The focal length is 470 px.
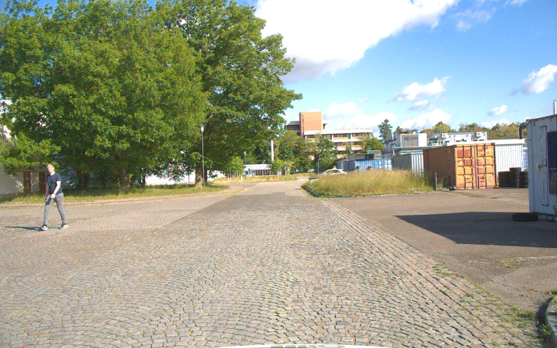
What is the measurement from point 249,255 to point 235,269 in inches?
54.9

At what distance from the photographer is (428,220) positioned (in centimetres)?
1331

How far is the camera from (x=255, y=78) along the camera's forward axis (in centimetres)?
4337

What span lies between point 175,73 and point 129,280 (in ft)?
80.9

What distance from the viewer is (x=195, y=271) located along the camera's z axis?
7.36 m

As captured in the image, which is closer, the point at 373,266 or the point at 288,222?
the point at 373,266

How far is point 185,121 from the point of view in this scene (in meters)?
31.2

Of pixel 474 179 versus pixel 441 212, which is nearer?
pixel 441 212

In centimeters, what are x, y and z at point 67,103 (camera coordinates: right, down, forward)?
(-1386, -413, 3006)

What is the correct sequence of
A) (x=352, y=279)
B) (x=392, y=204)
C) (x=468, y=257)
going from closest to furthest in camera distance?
(x=352, y=279), (x=468, y=257), (x=392, y=204)

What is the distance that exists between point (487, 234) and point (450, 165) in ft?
63.6

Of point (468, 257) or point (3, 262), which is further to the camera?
point (3, 262)

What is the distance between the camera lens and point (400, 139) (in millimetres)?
60615

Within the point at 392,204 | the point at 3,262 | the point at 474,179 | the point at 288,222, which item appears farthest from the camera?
the point at 474,179

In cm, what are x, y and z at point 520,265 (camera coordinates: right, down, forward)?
(360, 137, 712)

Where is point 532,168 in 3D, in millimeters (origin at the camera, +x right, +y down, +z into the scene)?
(6815, -85, 12807)

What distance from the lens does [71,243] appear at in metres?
11.1

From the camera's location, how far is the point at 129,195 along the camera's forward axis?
108ft

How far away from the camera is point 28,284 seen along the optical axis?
6895 mm

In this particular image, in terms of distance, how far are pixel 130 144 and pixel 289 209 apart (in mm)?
14709

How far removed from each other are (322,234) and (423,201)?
10006 millimetres

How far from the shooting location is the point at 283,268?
24.7 feet

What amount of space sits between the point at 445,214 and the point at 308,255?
304 inches
